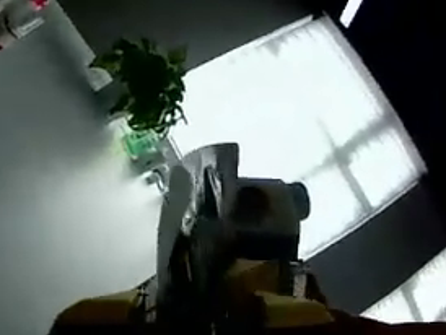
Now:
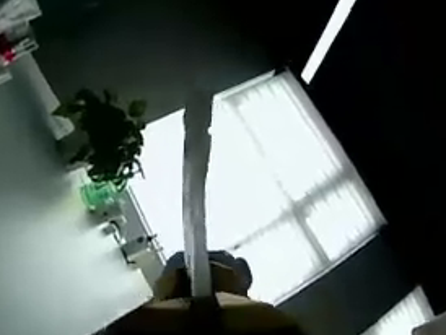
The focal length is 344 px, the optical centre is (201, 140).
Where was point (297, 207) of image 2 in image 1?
[339, 153]
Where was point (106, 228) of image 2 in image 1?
[149, 177]
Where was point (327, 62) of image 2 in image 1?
[366, 5]
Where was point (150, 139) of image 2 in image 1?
[191, 86]
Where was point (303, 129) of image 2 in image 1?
[343, 74]
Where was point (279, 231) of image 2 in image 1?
[321, 177]
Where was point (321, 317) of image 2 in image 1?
[363, 266]
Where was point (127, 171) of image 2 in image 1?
[169, 118]
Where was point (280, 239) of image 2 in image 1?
[323, 186]
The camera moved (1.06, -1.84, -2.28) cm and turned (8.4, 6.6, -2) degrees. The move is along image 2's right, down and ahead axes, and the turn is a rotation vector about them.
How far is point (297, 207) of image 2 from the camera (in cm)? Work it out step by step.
In image 1: (339, 153)
Lens distortion: too large to triangulate
Depth by eye ≈ 274.3 cm
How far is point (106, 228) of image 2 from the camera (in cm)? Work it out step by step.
In image 1: (149, 177)
Lens distortion: too large to triangulate
Depth by eye ≈ 144.5 cm
